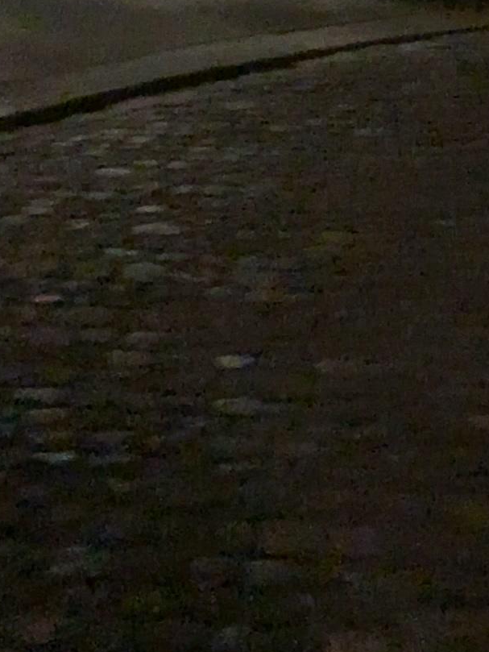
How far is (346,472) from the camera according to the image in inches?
94.7

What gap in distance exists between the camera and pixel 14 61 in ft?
16.1

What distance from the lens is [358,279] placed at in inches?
124

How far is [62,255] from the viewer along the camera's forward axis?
332 cm

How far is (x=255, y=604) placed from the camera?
2.08 meters

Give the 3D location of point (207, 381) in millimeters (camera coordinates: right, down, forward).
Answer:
(-77, 115, 2726)

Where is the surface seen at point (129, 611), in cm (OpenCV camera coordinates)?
(-18, 45, 208)

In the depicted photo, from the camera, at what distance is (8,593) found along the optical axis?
7.00 ft

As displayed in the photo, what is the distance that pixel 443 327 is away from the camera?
291cm

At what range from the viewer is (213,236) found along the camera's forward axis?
3.41 meters

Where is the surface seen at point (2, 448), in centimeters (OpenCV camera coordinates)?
(-46, 23, 252)

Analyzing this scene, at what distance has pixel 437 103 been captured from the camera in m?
4.47
